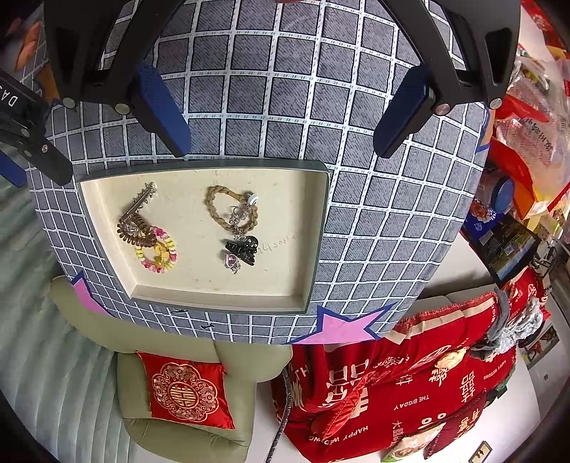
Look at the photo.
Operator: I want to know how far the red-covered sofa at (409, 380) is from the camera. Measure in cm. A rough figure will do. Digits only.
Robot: 99
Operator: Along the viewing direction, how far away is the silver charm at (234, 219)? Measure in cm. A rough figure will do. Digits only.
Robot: 24
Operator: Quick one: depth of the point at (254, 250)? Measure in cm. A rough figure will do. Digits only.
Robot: 25
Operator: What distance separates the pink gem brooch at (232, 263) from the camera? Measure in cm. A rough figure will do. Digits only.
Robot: 27
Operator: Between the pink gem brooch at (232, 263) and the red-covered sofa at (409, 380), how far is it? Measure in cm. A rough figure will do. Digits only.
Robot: 155
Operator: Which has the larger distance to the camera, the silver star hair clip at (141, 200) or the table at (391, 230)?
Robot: table
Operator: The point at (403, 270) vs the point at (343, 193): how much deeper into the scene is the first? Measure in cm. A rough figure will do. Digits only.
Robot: 7
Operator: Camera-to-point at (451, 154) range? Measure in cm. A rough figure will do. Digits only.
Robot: 21
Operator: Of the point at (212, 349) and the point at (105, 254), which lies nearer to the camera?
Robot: point at (105, 254)
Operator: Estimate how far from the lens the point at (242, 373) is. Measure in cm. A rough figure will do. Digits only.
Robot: 66
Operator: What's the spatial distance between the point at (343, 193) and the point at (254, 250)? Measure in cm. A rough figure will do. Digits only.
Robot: 12
